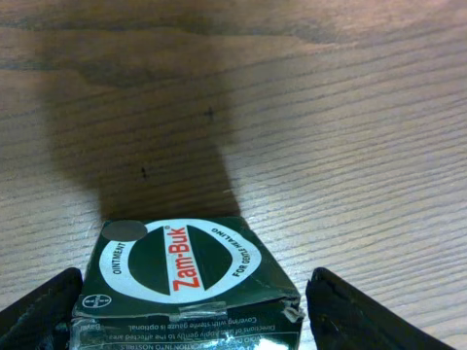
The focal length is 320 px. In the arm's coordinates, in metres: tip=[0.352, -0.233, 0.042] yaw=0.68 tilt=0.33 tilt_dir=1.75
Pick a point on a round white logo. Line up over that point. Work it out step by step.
Round white logo: at (187, 291)
Where the gripper would land: (190, 287)
Gap right in the image ≈ -0.002 m
Gap up in the image ≈ 0.003 m
Image right, in the arm's axes = (cos(yaw), sin(yaw)) = (cos(0.68), sin(0.68)) = (0.778, 0.629)
Image up, in the arm's axes = (-sin(yaw), cos(yaw)) = (-0.629, 0.778)
Move = gap right × image right + gap up × image up = -0.002 × (0.778, 0.629) + 0.003 × (-0.629, 0.778) = (-0.003, 0.001) m
Goal = tip + move = (0.352, -0.233) + (-0.003, 0.001) = (0.349, -0.232) m
Distance to move = √((-0.003)² + 0.001²) = 0.003 m
Lined up before moving (within 0.02 m)? 0.003 < 0.02, so yes
